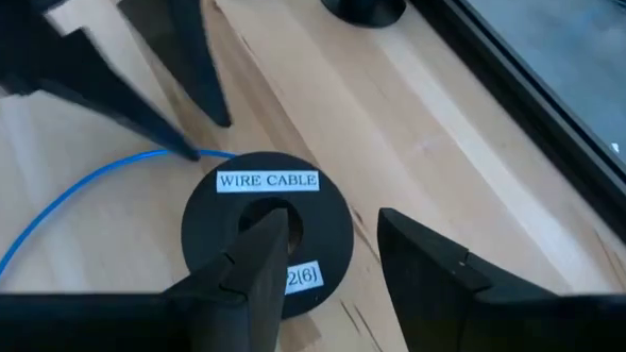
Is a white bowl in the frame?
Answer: No
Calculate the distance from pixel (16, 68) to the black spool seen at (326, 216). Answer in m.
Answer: Approx. 0.108 m
